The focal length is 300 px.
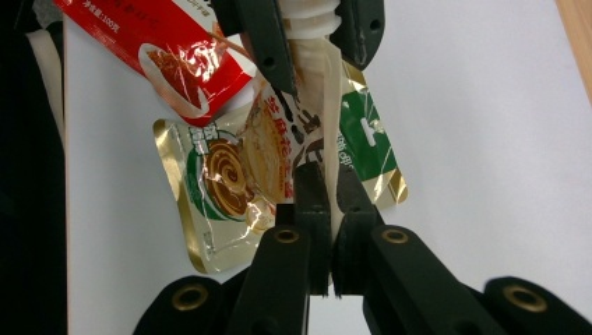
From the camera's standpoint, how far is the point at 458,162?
27.9 centimetres

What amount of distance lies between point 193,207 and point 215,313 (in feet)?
0.613

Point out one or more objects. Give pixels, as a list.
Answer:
- sauce pouch (279, 173)

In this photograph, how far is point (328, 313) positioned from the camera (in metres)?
0.234

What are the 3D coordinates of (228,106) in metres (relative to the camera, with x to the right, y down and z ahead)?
(-0.057, -0.051, 0.256)

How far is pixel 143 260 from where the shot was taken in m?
0.222

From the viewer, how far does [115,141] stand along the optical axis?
23.6 centimetres

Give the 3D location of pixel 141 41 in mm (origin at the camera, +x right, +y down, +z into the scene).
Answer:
(-122, -100, 240)

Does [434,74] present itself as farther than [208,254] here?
Yes

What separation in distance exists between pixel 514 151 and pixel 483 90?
67 mm

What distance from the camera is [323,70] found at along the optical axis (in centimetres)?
8.0

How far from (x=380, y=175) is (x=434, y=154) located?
0.224 feet

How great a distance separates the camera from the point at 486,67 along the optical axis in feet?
1.006

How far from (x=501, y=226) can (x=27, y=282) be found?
39.5 centimetres

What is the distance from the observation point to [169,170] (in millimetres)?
232

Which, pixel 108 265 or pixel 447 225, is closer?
pixel 108 265

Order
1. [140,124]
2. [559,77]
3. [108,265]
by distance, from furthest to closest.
[559,77] > [140,124] > [108,265]

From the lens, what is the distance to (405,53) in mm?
295
